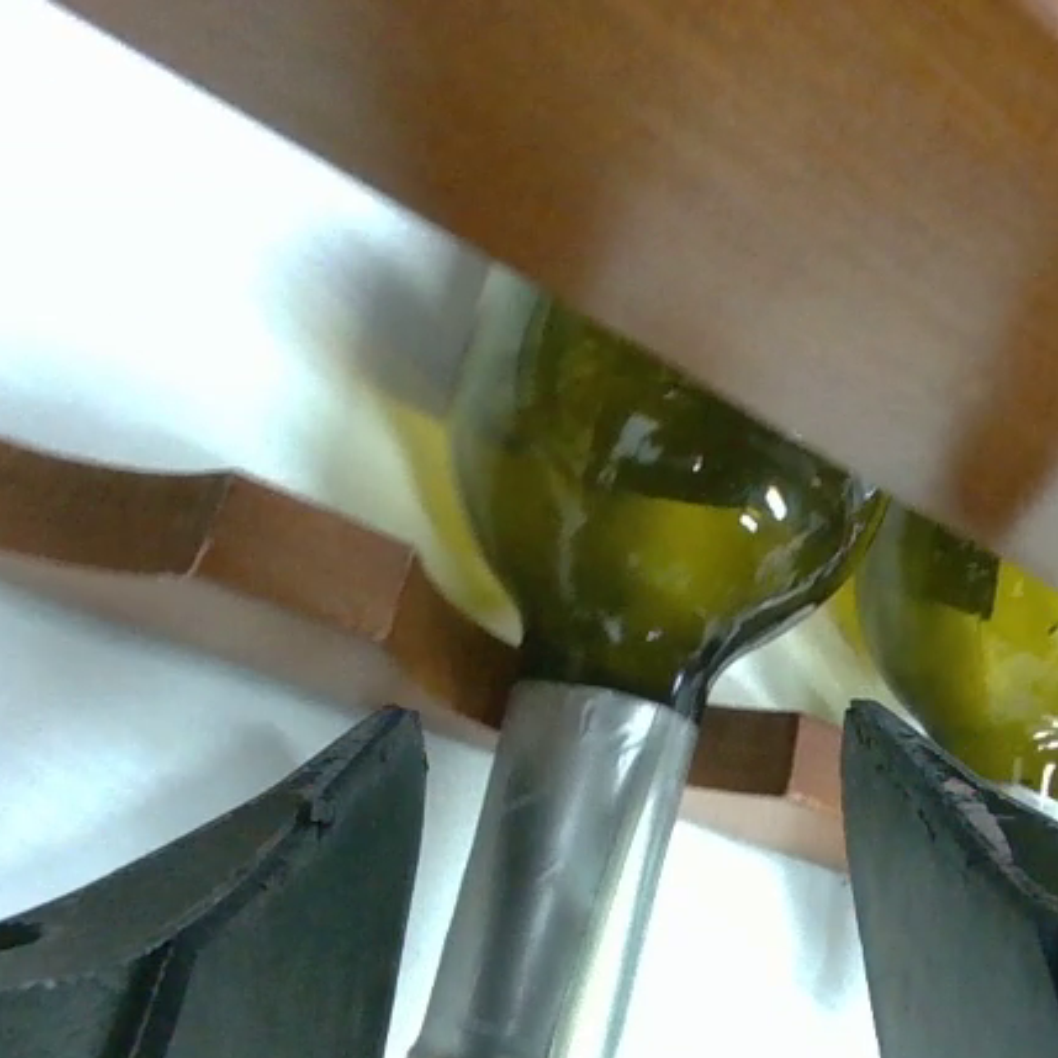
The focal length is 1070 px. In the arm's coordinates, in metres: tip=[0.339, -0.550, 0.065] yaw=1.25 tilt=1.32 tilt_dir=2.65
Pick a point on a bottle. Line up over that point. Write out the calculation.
Bottle: at (669, 529)
Going straight down, the gripper lands at: (632, 728)
Offset right in the picture ~ -0.004 m
Offset up in the picture ~ 0.023 m
Picture right, in the arm's axes = (cos(yaw), sin(yaw)) = (cos(1.25), sin(1.25)) = (0.315, 0.949)
Picture up, in the arm's axes = (-sin(yaw), cos(yaw)) = (-0.949, 0.315)
Move = offset right * picture right + offset up * picture up = -0.004 * (0.315, 0.949) + 0.023 * (-0.949, 0.315) = (-0.023, 0.003) m
Goal = tip + move = (0.339, -0.550) + (-0.023, 0.003) = (0.316, -0.547) m
Length of the move = sqrt((-0.023)**2 + 0.003**2) = 0.023 m
Lined up already (within 0.02 m)? 0.023 >= 0.02, so no
